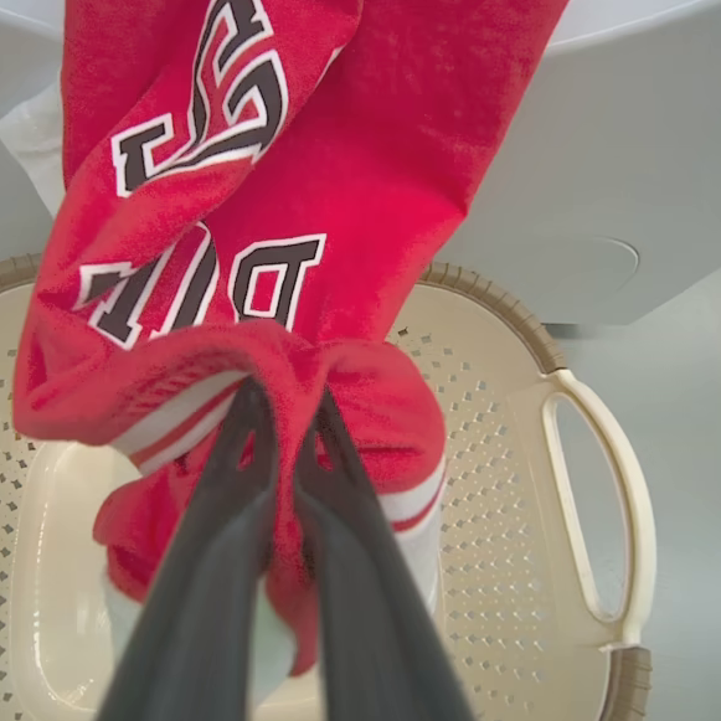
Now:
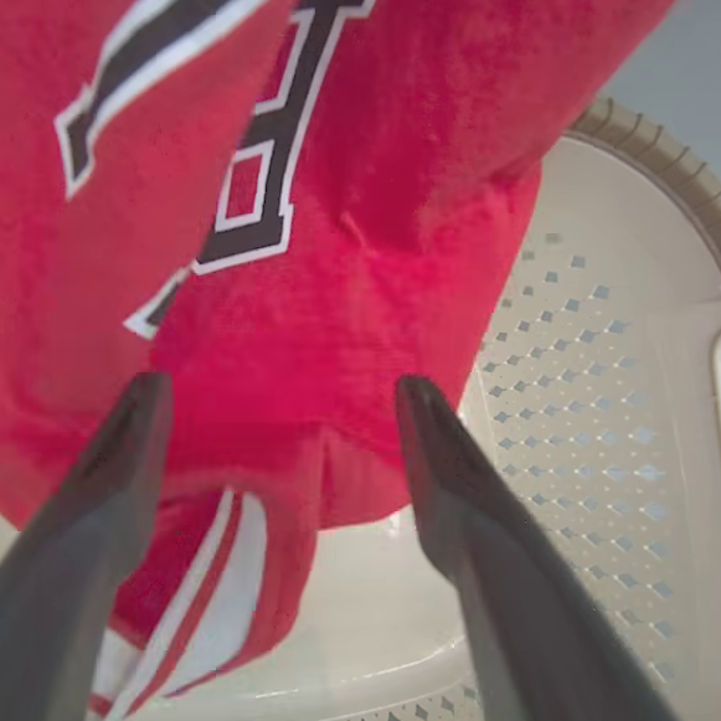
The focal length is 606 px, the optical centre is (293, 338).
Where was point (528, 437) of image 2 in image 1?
[452, 493]
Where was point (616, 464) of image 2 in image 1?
[501, 498]
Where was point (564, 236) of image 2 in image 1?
[453, 350]
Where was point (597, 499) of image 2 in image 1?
[493, 526]
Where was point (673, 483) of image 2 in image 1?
[530, 502]
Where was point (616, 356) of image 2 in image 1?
[494, 426]
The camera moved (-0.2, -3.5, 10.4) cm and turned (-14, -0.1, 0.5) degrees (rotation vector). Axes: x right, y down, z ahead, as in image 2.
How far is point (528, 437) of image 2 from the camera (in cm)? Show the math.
Match in image 1: (452, 493)
Lens distortion: small
Corrected for the turn = (452, 493) rotated by (14, 0.1, -0.5) degrees = (449, 340)
Shift in y = 340 - 437 = -97 px
Pixels from centre = 340 - 338 = 2 px
Depth = (focal length * move down - pixels from centre * move ahead) / shift = (606 * (-3.5) - 2 * 10.4) / (-97) = (-2121 - 20.8) / (-97) = -2141.8 / (-97) = 22.1 cm
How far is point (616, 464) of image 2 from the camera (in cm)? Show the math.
Match in image 1: (501, 498)
Lens distortion: small
Corrected for the turn = (501, 498) rotated by (14, 0.1, -0.5) degrees = (496, 345)
Shift in x = 496 - 616 = -120 px
Pixels from centre = 496 - 293 = 203 px
Depth = (focal length * move right - pixels from centre * move ahead) / shift = (606 * (-0.2) - 203 * 10.4) / (-120) = (-121.2 - 2111.2) / (-120) = -2232.4 / (-120) = 18.6 cm
